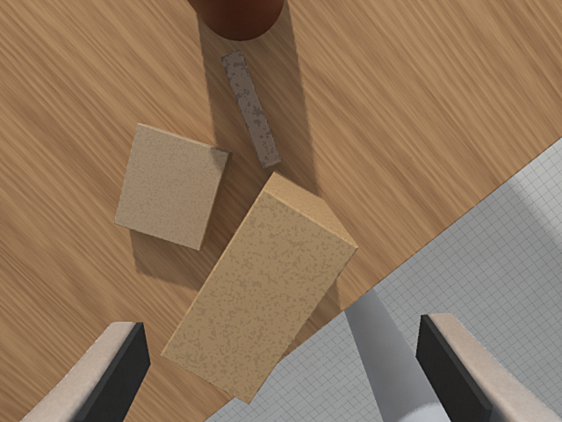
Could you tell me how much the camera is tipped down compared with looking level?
approximately 80°
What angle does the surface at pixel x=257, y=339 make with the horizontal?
approximately 0°
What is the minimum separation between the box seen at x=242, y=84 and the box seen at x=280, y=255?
approximately 4 mm
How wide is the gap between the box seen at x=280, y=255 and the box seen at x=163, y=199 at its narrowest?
approximately 15 mm
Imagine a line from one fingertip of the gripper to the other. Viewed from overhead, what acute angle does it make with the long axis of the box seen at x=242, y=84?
approximately 71°
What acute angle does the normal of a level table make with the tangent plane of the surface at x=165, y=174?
approximately 90°
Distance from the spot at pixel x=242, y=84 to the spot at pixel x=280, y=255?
approximately 128 mm
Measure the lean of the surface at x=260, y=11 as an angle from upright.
approximately 1°
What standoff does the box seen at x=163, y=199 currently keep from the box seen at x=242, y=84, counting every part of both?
approximately 18 mm
